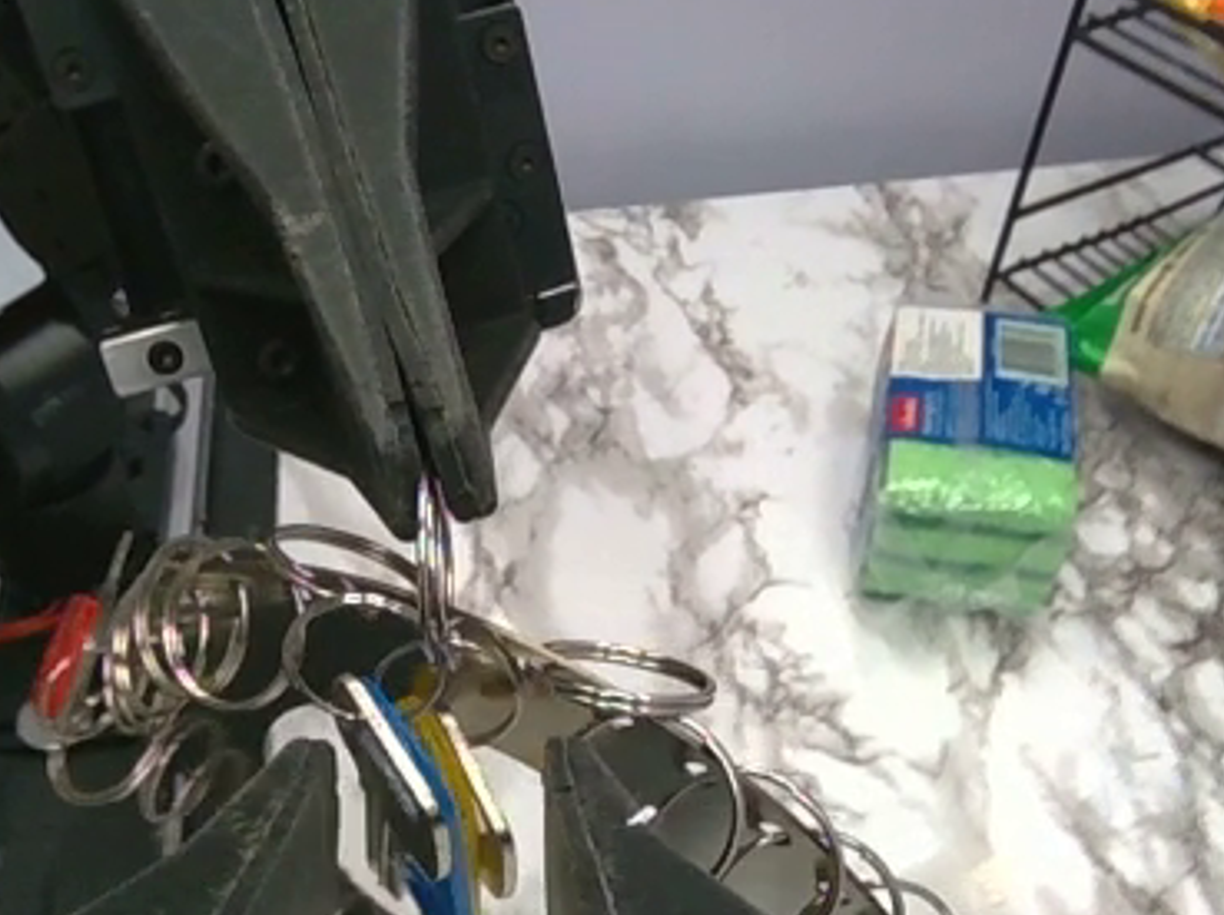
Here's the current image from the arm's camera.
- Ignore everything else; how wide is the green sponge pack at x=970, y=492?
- Approximately 7.6 cm
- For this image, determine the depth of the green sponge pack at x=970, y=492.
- Approximately 49.7 cm
